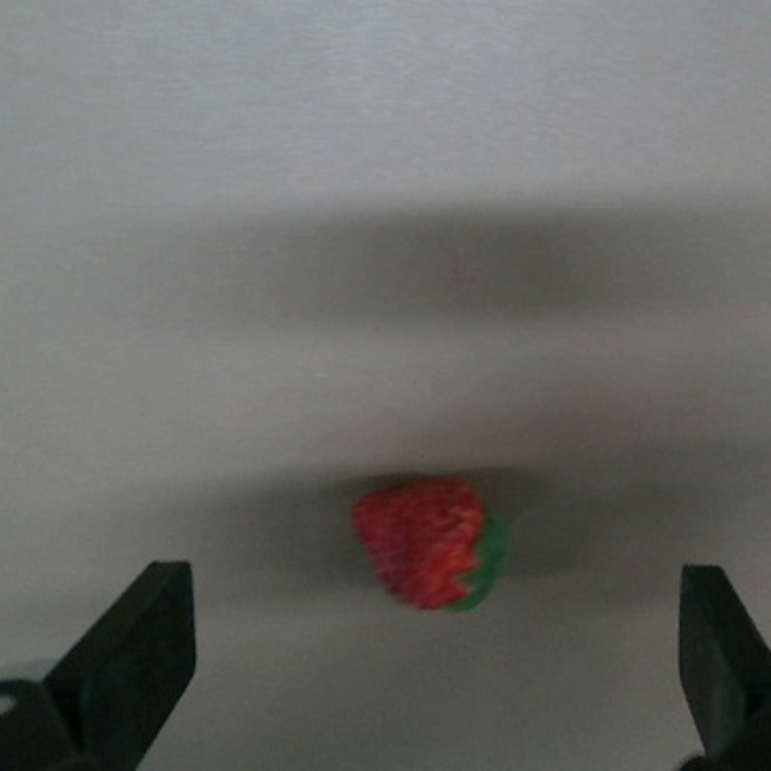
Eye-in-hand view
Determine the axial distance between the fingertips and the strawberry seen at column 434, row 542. Around 1.3 in to go.
